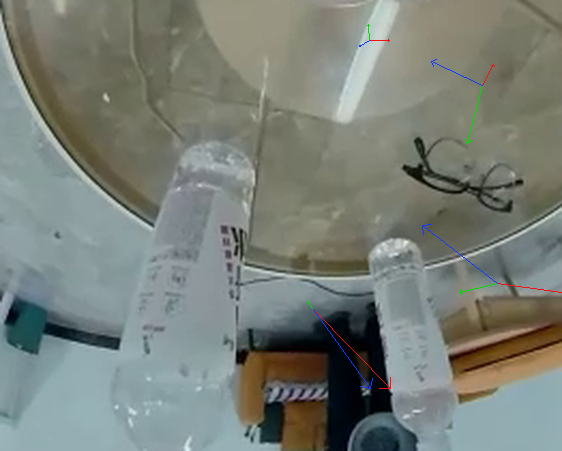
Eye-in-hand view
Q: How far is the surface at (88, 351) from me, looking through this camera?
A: 229.4 centimetres.
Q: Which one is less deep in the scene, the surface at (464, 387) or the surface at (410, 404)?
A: The surface at (410, 404).
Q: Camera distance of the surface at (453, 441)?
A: 221.4 centimetres.
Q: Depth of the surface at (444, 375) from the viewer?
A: 27.9 centimetres.
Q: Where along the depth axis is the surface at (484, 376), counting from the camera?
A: 89.3 centimetres.
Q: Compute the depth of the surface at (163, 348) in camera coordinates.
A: 16.4 centimetres.
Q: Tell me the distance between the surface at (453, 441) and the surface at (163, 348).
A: 297.0 centimetres.
